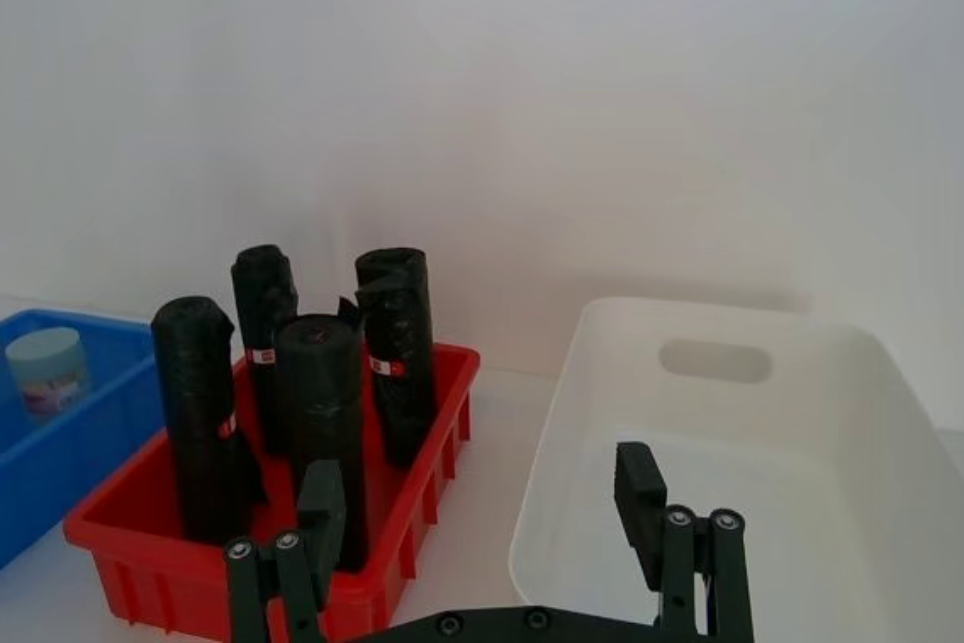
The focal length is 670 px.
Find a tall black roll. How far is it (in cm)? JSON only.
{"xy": [392, 275], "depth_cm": 42.9}
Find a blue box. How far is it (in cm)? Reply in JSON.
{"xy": [34, 470], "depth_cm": 41.9}
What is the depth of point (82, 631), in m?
0.368
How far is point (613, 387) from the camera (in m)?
0.514
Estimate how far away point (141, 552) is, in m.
0.332
